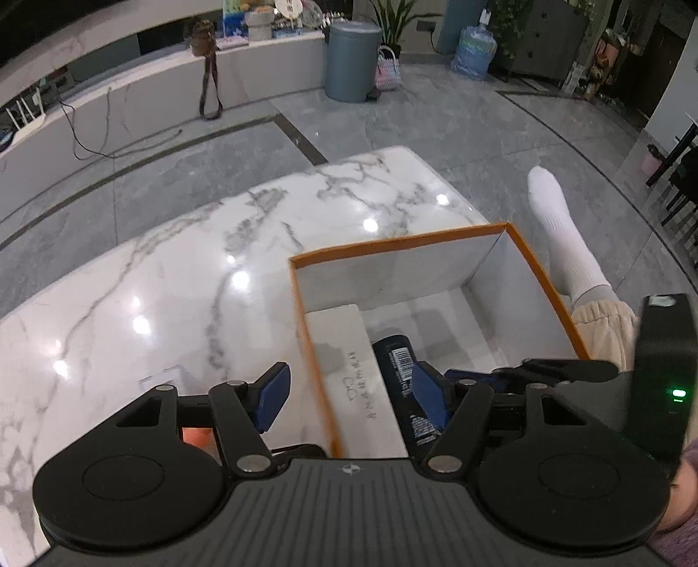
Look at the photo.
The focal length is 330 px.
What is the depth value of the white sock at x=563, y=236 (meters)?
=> 0.419 m
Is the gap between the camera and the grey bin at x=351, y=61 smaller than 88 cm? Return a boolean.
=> false
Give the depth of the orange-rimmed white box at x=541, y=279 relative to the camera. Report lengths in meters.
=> 0.257 m
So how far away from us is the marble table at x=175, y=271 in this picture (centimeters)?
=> 34.6 cm
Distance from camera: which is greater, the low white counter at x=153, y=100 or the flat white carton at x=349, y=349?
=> the low white counter
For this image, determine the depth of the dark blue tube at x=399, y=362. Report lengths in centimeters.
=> 28.5 cm
